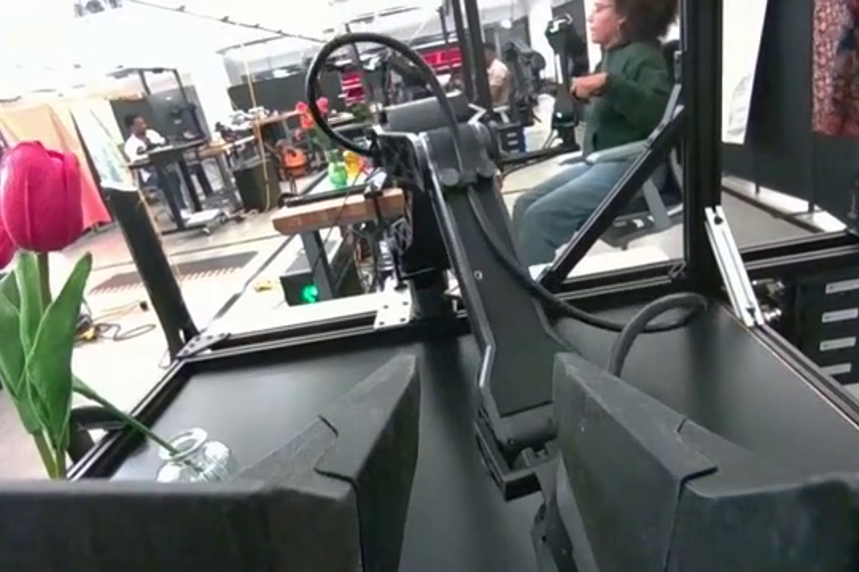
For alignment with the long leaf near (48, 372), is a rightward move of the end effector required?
No.

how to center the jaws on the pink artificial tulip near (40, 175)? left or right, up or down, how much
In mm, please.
Left 181 mm; up 28 mm.

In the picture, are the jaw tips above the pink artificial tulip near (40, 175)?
No.

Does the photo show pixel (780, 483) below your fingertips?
Yes.

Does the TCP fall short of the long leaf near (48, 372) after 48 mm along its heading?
Yes.

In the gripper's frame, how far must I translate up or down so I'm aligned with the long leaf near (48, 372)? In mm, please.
Down 65 mm.

